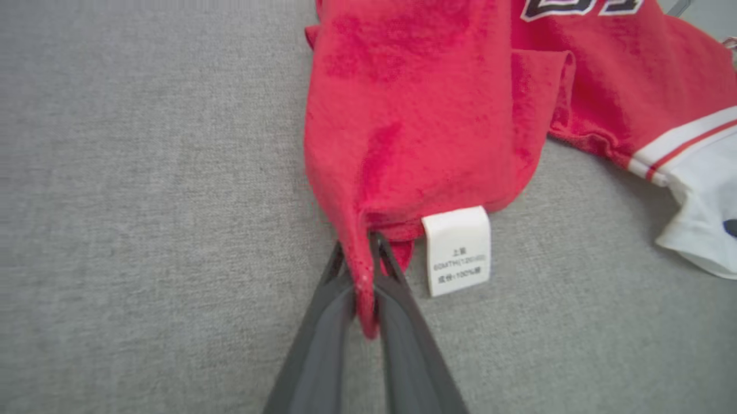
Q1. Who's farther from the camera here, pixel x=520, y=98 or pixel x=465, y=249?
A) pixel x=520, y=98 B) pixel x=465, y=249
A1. A)

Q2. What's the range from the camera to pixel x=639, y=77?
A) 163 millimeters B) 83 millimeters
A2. A)

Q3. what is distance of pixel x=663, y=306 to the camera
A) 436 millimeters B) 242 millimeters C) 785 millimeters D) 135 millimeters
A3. D)

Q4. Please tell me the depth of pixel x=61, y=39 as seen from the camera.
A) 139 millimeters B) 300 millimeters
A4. A)

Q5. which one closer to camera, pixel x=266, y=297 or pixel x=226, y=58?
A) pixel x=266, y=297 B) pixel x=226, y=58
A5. A)

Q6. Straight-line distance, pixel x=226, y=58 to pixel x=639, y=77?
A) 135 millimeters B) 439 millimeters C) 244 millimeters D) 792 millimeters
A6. C)

